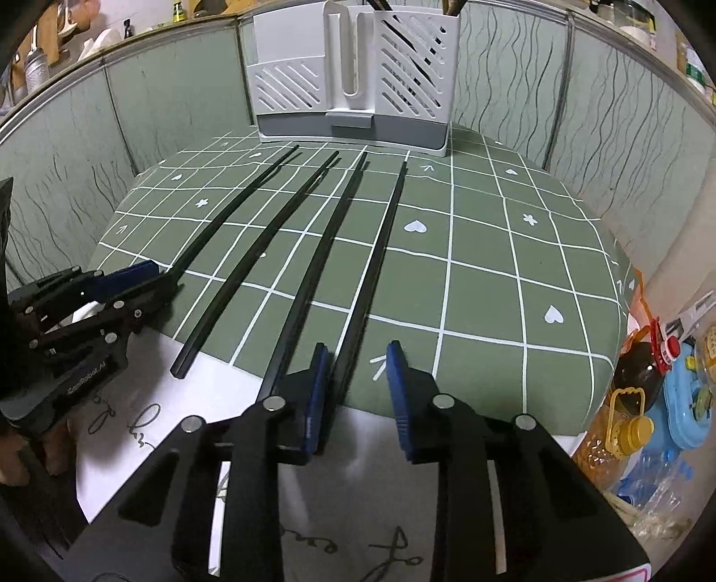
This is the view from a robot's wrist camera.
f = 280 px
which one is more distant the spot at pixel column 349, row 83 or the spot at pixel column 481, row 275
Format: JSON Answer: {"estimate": "spot at pixel column 349, row 83"}
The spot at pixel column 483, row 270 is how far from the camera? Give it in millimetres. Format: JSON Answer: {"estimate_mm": 159}
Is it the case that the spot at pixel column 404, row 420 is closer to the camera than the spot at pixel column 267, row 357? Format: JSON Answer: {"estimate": true}
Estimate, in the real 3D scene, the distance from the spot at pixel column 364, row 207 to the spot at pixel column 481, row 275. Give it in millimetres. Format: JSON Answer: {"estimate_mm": 98}
